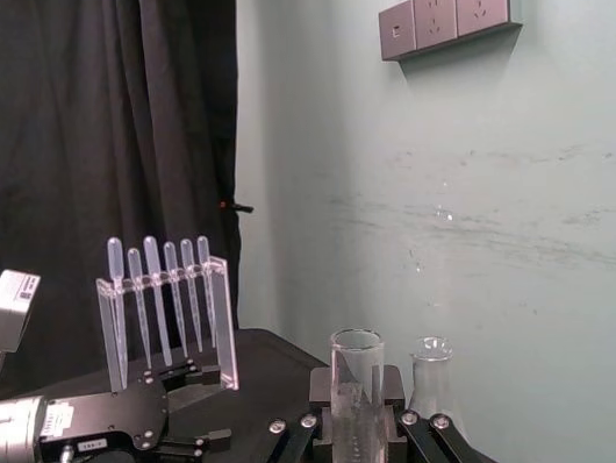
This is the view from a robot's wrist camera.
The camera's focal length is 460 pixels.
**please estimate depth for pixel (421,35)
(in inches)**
About 29.5 in from the camera.

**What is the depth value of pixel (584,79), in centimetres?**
Close to 58.1 cm.

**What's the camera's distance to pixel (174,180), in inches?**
37.0 in or so.

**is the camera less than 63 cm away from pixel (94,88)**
No.

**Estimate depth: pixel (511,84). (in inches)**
I'd estimate 26.3 in.

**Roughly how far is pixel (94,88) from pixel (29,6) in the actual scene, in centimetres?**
It comes to 22.9 cm.

